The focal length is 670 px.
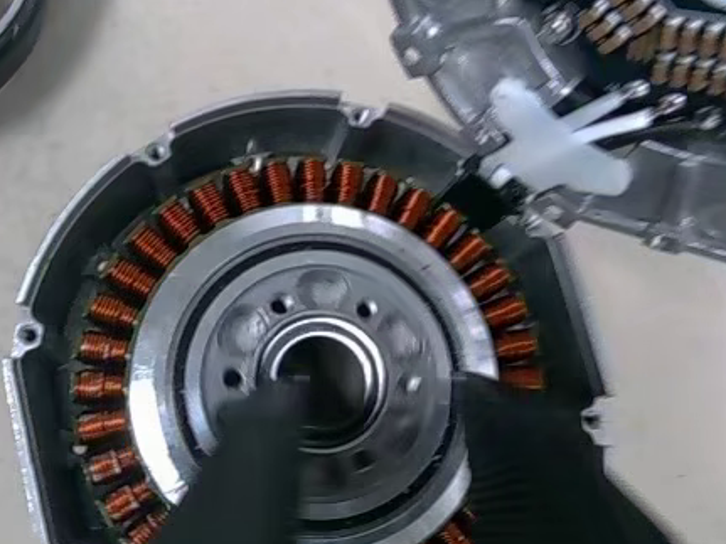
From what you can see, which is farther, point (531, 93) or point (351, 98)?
point (351, 98)

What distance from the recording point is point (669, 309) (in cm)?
15.1

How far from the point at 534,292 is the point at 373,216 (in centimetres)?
3.2

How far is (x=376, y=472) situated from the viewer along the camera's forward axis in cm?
10.6

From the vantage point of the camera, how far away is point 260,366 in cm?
10.7

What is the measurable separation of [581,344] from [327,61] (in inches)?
3.13

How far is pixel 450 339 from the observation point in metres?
0.115

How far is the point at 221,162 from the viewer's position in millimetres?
116

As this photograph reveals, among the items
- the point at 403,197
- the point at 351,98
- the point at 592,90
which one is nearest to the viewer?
the point at 592,90

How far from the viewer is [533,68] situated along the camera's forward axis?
100mm

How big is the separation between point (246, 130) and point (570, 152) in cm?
5.2

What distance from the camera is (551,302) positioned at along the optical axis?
4.68 inches

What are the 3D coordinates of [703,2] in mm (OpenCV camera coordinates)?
(41, -33, 87)

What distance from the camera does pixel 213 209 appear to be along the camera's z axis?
4.42 inches

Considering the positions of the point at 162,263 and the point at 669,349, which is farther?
the point at 669,349

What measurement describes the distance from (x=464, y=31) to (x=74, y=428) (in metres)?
0.083

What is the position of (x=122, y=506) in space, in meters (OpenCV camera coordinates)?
(-0.037, 0.036, 0.097)

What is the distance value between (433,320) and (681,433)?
0.225ft

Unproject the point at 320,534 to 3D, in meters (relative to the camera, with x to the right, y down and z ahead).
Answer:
(-0.007, 0.042, 0.103)

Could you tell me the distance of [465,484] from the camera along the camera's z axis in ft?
0.358

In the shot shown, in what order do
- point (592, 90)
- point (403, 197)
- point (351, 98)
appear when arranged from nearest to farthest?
point (592, 90) < point (403, 197) < point (351, 98)

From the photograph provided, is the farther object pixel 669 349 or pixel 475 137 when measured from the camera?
pixel 669 349
